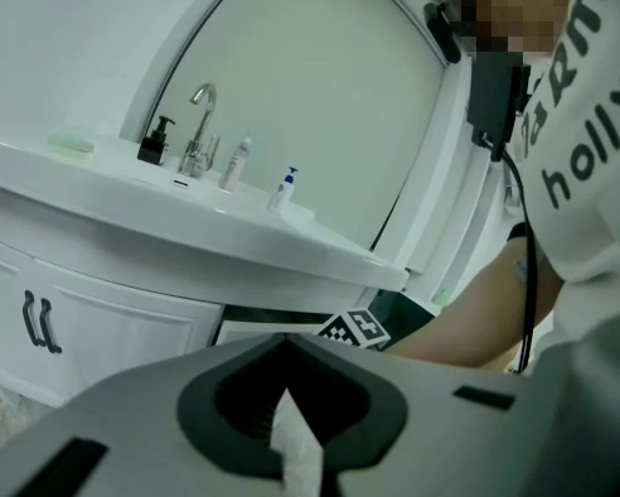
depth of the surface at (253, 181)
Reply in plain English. Somewhere near 838 millimeters.
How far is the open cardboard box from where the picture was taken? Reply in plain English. No open cardboard box in view, so I can't say.
